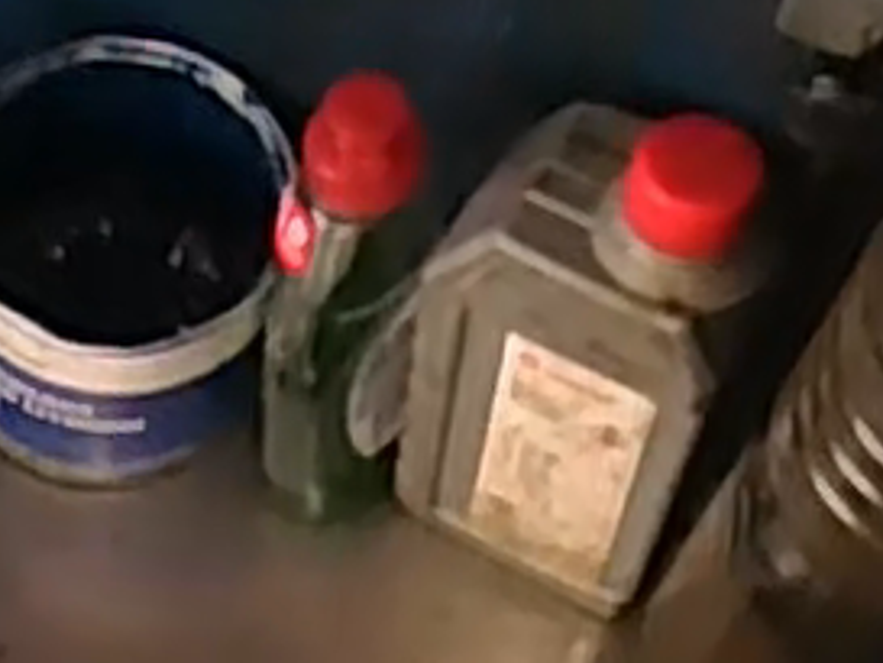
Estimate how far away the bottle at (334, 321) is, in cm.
58.4
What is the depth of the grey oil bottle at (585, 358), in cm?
55.8
